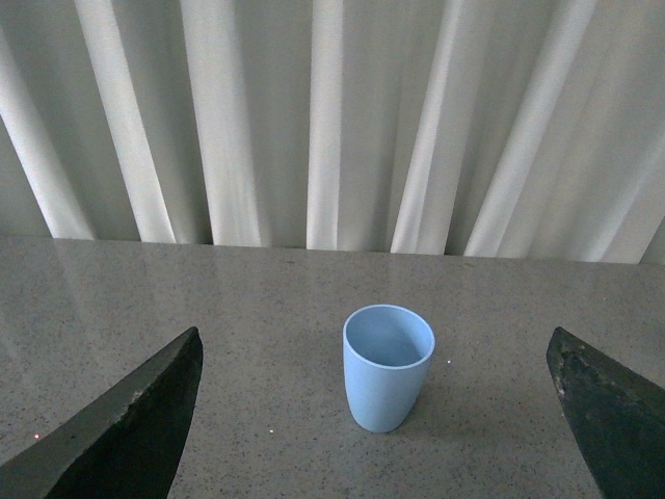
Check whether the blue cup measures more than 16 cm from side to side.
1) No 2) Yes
1)
